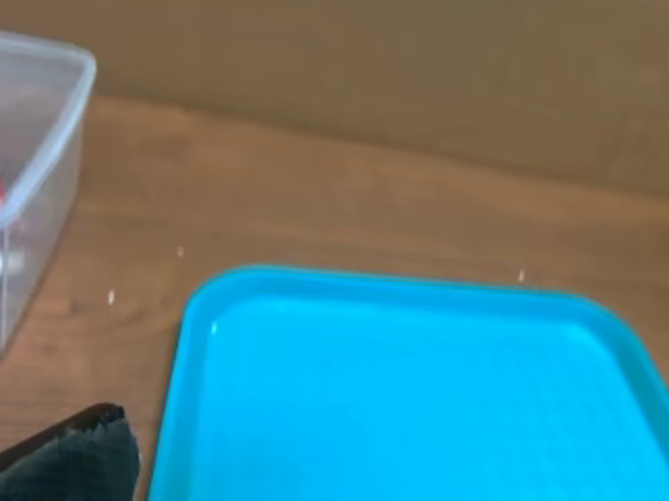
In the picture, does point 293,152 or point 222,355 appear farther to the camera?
point 293,152

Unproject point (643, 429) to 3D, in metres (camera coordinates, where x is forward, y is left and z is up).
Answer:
(0.408, -0.195, -0.115)

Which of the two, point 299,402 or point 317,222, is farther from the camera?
point 317,222

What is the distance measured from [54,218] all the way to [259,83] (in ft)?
0.794

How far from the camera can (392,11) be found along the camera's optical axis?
56.5 cm

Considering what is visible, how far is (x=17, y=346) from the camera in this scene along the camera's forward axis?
38.9 cm

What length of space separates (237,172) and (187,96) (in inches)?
4.36

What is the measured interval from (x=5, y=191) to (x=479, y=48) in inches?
15.04

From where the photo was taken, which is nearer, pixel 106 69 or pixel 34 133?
pixel 34 133

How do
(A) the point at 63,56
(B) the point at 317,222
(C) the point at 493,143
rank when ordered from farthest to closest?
(C) the point at 493,143, (B) the point at 317,222, (A) the point at 63,56

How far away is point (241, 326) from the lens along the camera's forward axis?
1.381 ft

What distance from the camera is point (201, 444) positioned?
35.4 centimetres

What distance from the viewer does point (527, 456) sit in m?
0.378

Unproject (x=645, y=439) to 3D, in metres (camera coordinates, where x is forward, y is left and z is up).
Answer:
(0.400, -0.193, -0.119)

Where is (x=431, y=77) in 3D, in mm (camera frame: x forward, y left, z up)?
(601, -89, 158)

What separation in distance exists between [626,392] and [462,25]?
0.335 metres

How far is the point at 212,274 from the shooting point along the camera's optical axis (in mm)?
459

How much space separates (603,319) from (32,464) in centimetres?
44.5

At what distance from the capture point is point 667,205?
66.1cm

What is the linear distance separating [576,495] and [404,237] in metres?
0.235

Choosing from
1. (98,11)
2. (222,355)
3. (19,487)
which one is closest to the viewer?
(19,487)

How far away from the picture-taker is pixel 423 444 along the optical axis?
0.375 meters

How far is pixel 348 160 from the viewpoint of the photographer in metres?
0.606
